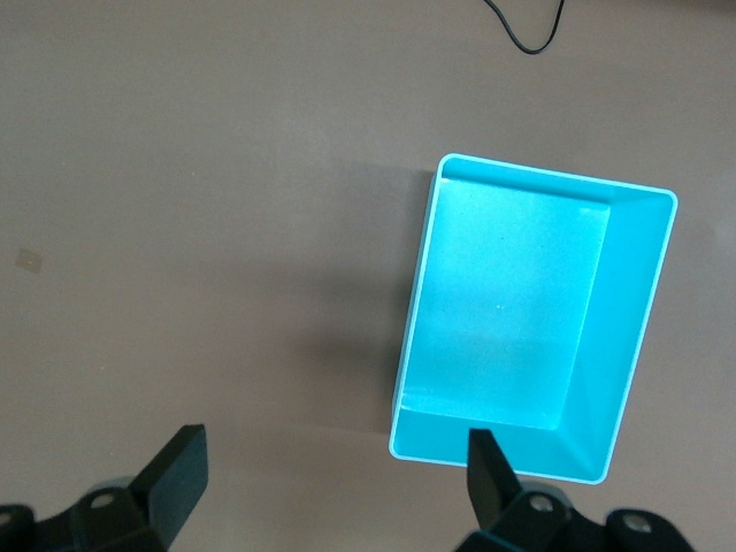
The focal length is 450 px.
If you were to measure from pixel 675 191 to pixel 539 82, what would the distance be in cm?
21.1

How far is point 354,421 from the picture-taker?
567 millimetres

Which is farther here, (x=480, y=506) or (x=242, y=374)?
(x=242, y=374)

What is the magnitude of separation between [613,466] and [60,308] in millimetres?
734

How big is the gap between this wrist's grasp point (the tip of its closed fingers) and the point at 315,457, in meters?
0.45

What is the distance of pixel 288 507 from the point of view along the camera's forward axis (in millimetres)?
584

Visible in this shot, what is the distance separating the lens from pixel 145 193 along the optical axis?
0.52 m

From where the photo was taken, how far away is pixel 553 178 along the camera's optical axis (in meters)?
0.44

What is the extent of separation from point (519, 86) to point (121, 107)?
1.509 ft

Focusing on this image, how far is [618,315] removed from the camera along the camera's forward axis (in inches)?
18.97

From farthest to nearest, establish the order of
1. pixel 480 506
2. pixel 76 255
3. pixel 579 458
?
pixel 76 255 > pixel 579 458 > pixel 480 506

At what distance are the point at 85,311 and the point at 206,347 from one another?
15.4cm

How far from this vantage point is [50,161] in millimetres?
517

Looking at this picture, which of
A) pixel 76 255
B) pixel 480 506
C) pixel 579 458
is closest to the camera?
pixel 480 506

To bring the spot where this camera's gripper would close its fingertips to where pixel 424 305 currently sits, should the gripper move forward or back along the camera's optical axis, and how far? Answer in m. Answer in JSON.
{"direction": "forward", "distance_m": 0.383}

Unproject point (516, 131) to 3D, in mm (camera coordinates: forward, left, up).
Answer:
(518, -170, 171)

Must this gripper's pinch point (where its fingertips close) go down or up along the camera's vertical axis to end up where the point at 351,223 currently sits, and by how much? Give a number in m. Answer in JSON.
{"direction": "up", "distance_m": 0.124}

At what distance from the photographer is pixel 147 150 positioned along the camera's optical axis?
1.694 ft

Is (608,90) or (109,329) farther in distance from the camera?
(109,329)

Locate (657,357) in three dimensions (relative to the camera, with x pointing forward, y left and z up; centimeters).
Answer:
(55.9, -36.3, -10.1)

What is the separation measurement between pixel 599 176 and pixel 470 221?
162 millimetres

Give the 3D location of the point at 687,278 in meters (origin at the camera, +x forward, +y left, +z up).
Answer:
(0.545, -0.391, -0.001)

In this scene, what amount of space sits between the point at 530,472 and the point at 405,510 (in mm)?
200

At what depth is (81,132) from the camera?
1.682 feet

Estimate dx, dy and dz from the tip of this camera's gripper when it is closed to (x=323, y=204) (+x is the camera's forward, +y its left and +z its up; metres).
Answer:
(0.364, 0.045, 0.147)

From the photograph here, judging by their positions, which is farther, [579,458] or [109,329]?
[109,329]

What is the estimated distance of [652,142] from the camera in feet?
1.71
